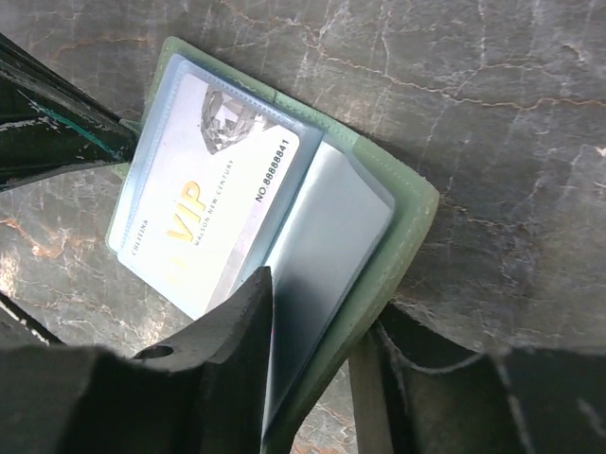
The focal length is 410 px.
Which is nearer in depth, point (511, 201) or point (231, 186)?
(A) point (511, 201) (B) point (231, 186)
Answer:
(A) point (511, 201)
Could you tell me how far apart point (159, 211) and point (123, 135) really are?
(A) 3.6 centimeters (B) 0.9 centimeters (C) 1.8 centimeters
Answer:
(A) 3.6 centimeters
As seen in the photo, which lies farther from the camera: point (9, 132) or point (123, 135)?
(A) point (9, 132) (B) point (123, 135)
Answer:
(B) point (123, 135)
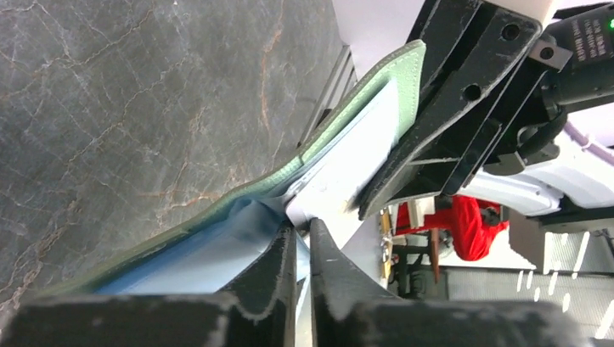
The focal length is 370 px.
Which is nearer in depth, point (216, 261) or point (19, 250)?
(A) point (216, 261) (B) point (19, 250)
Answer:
(A) point (216, 261)
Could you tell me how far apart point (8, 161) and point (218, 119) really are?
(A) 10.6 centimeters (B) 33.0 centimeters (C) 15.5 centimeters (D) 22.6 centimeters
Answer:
(C) 15.5 centimeters
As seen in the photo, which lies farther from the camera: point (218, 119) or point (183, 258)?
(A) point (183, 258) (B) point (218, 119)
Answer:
(B) point (218, 119)
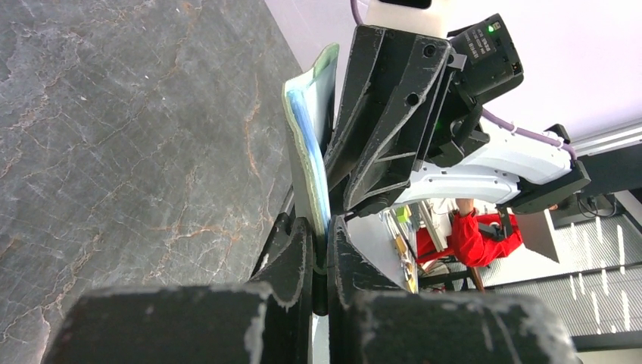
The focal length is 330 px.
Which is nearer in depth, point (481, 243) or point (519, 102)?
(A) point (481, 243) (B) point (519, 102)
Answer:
(B) point (519, 102)
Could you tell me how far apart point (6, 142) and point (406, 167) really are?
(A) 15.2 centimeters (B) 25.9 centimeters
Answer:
(B) 25.9 centimeters
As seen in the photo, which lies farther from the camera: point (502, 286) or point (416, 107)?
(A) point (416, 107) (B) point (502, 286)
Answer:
(B) point (502, 286)
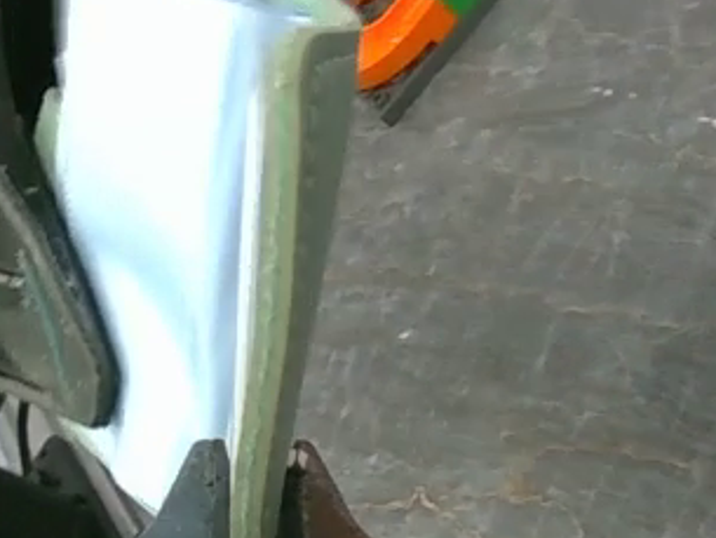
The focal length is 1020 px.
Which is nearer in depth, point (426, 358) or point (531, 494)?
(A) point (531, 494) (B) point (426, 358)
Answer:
(A) point (531, 494)
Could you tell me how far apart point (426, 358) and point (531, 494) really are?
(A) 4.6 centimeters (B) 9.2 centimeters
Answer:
(B) 9.2 centimeters
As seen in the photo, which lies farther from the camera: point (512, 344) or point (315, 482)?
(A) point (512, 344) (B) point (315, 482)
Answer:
(A) point (512, 344)
